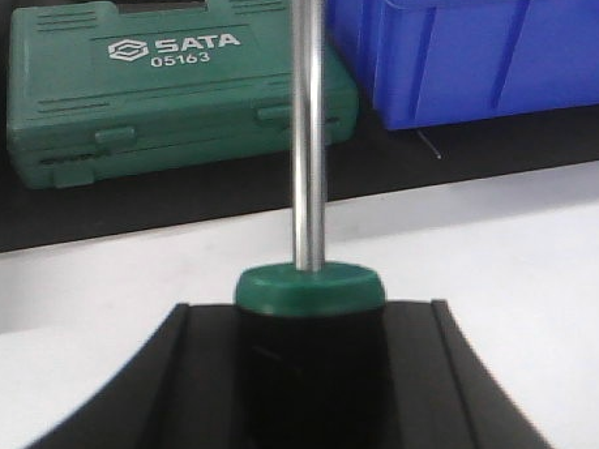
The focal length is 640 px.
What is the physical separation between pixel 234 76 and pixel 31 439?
0.38 meters

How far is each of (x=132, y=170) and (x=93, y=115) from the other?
6.7cm

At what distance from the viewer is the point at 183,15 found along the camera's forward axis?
74.8cm

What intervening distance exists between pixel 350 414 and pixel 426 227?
0.58 metres

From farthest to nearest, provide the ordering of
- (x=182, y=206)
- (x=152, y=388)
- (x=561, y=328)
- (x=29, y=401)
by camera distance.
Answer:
(x=182, y=206) > (x=561, y=328) > (x=29, y=401) > (x=152, y=388)

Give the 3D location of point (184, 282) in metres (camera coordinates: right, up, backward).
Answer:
(-0.107, -0.054, -0.607)

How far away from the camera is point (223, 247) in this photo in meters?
0.64

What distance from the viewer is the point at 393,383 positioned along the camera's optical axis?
0.09 metres

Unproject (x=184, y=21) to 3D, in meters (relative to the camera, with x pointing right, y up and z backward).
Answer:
(-0.133, 0.235, -0.737)

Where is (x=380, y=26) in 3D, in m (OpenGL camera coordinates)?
(0.083, 0.203, -0.650)

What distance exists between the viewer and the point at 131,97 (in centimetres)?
62.7

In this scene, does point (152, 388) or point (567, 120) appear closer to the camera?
point (152, 388)

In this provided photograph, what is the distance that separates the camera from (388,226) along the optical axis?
66.6 cm

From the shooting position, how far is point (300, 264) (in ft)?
0.39

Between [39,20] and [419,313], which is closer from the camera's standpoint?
[419,313]

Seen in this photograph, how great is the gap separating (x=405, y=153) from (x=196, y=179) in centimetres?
23.1

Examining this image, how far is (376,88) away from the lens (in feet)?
2.31

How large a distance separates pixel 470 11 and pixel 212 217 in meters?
0.33

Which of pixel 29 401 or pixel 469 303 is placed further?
pixel 469 303

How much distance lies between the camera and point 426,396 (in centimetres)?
8.7

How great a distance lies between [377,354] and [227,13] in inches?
27.97

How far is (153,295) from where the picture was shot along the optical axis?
1.949 feet

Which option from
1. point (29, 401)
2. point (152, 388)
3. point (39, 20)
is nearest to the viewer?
point (152, 388)
